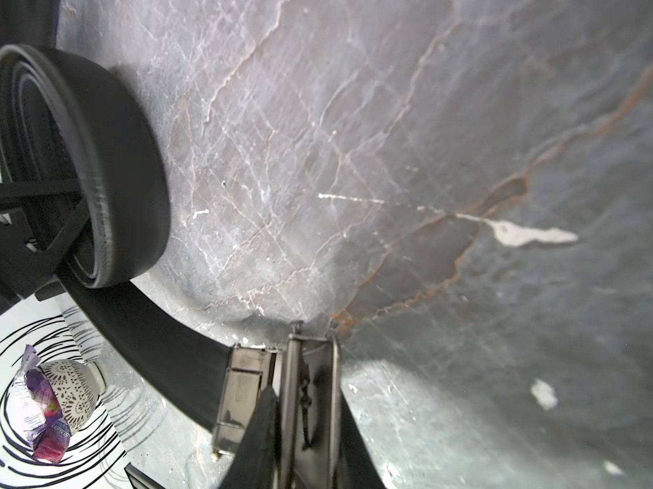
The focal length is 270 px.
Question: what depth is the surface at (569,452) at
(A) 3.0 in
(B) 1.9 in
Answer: (A) 3.0 in

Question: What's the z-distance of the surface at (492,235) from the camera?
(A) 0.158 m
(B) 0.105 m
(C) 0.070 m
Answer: (C) 0.070 m

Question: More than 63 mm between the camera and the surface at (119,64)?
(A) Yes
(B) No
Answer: (A) Yes

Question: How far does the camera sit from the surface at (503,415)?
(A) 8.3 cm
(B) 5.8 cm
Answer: (A) 8.3 cm

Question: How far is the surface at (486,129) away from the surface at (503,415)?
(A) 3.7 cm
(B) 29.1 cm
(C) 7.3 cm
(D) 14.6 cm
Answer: (C) 7.3 cm

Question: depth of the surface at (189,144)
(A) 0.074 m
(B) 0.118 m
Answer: (B) 0.118 m

